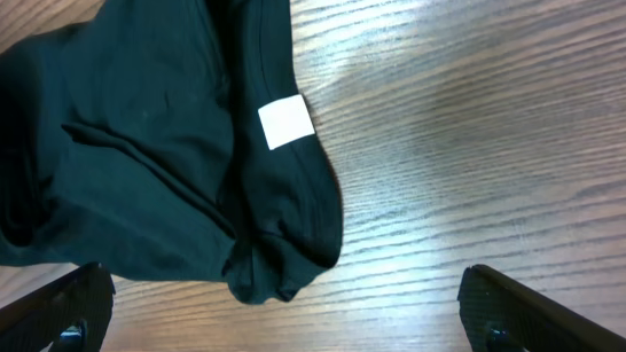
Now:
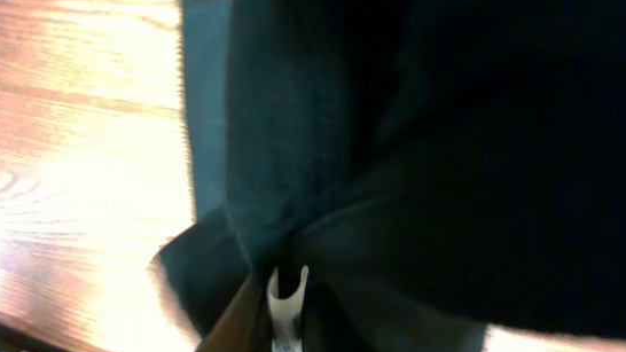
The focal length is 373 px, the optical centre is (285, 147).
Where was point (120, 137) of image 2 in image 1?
hidden
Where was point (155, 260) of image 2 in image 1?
hidden
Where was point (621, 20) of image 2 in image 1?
out of view
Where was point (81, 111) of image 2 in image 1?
out of view
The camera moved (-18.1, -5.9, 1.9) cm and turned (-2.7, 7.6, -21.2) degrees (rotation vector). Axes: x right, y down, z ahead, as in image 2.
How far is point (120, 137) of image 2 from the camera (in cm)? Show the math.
In image 1: hidden, so can't triangulate
Estimated depth ≈ 30.7 cm
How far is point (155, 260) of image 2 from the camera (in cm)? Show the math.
In image 1: hidden, so can't triangulate
Estimated depth ≈ 33.1 cm
